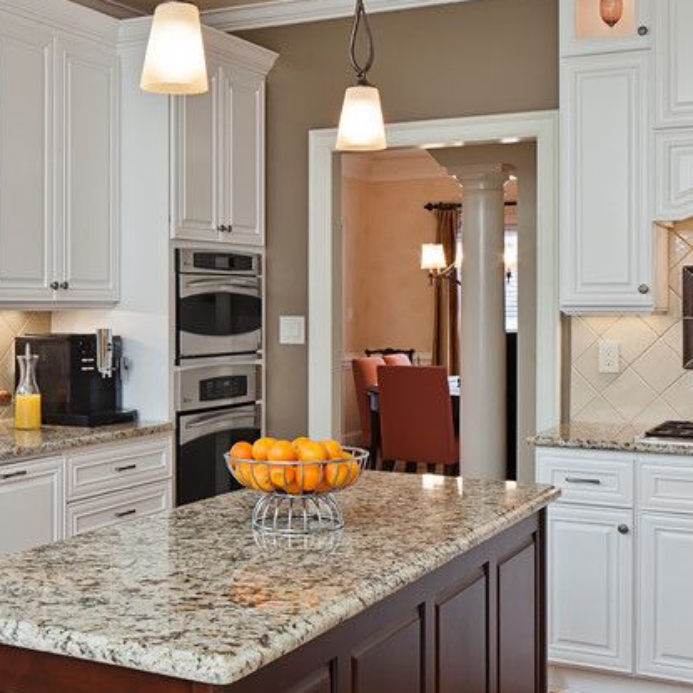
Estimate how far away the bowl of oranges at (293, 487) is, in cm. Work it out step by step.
Edge pixels: (226, 461), (362, 461)
Real span ≈ 27.5 cm
Span in the image = 362 − 226 = 136 px
Focal length ≈ 1220 px
Distance from the camera = focal length × real span ÷ span in the image = 1220 × 27.5 ÷ 136 = 246.7 cm
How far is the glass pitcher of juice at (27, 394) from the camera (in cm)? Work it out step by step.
Edge pixels: (26, 348), (26, 431)
Real span ≈ 31.8 cm
Span in the image = 431 − 348 = 83 px
Distance from the camera = focal length × real span ÷ span in the image = 1220 × 31.8 ÷ 83 = 467.4 cm
